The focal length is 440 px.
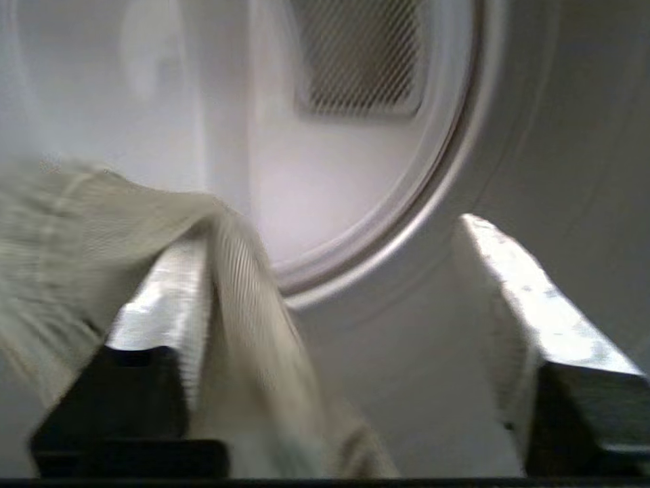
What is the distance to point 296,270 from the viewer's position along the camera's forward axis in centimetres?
60.5

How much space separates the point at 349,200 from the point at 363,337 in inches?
7.28

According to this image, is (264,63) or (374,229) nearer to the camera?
(264,63)

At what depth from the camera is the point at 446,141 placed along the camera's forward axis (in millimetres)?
585

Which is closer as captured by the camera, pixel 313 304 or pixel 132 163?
pixel 132 163

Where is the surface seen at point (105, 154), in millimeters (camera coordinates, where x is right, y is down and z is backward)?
(-245, -100, -485)

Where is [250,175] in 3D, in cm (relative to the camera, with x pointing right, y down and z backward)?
(-9.1, -8.3, -53.9)

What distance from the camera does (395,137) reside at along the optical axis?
0.577 m

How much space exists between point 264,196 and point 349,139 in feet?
0.421

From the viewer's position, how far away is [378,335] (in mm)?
600

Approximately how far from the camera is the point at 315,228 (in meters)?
0.590

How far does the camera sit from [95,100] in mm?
470

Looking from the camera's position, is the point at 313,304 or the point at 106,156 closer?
the point at 106,156

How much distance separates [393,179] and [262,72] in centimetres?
21.9

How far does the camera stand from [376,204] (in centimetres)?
60.4

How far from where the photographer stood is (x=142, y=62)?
470 mm

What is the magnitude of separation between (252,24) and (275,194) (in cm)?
19.5
